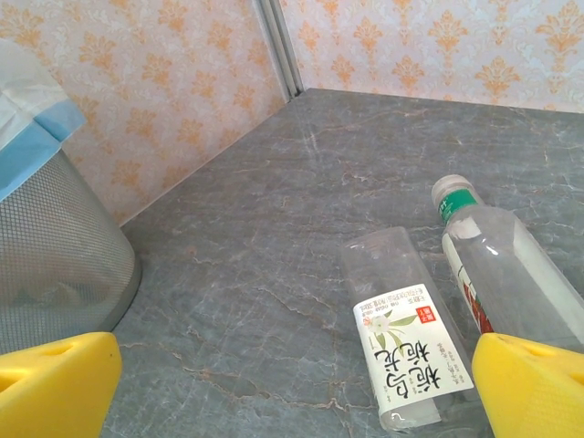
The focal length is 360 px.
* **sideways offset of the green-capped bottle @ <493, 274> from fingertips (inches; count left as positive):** -5.5
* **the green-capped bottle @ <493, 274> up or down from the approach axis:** down
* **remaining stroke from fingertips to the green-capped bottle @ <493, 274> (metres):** 0.140
